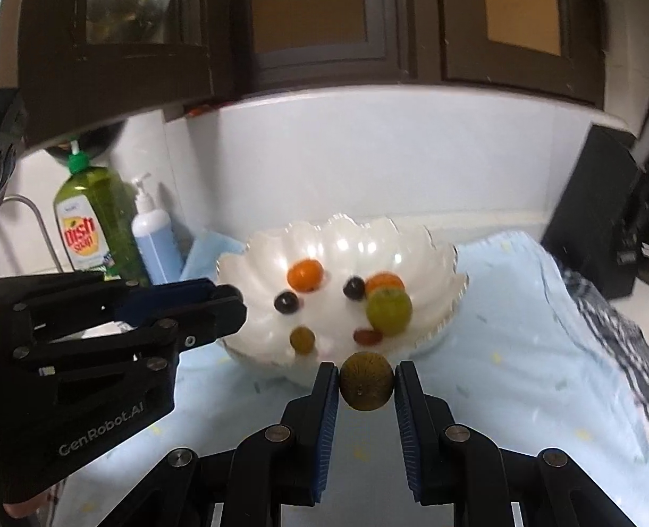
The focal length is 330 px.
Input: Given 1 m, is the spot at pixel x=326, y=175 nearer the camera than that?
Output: Yes.
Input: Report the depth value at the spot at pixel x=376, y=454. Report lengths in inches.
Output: 8.6 in.
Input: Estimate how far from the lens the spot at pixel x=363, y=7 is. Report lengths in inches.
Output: 17.4 in.
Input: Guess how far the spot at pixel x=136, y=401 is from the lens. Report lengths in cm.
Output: 7.8 cm.
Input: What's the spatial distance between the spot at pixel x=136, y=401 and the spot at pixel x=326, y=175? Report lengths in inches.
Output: 15.9 in.
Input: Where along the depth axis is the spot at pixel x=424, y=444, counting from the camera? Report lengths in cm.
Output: 6.8 cm.
